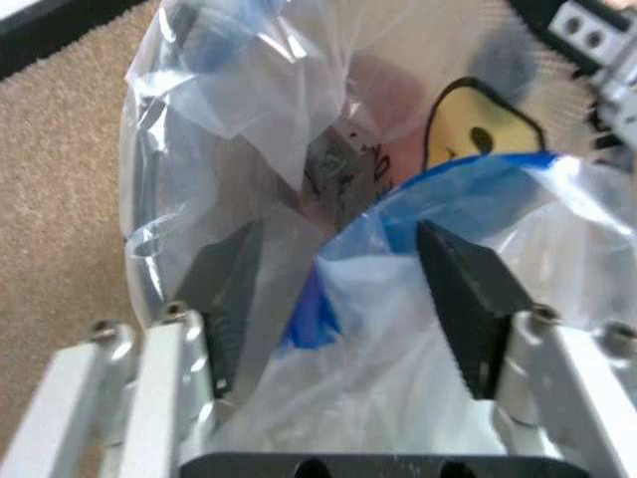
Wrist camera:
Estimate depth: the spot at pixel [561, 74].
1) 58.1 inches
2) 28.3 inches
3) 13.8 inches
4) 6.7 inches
4
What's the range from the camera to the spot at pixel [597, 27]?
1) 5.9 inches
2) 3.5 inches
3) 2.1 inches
1
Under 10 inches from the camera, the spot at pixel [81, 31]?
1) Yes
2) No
2
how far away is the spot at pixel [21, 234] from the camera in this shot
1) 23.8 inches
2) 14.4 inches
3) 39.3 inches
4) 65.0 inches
2
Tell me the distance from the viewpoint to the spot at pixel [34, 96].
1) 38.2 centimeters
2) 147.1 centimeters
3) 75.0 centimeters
1
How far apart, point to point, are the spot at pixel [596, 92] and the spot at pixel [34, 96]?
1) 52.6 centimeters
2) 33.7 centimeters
1
